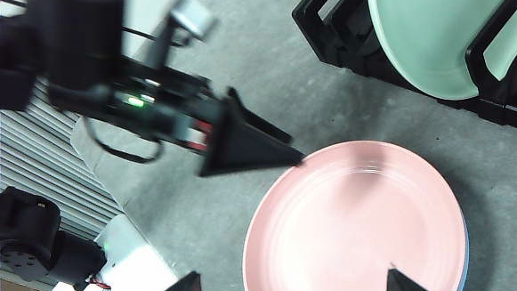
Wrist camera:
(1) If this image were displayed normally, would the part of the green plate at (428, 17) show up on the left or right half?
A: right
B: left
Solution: A: right
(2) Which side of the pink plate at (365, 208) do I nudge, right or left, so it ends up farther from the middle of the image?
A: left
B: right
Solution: A: left
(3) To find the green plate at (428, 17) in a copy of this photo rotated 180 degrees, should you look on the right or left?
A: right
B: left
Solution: B: left
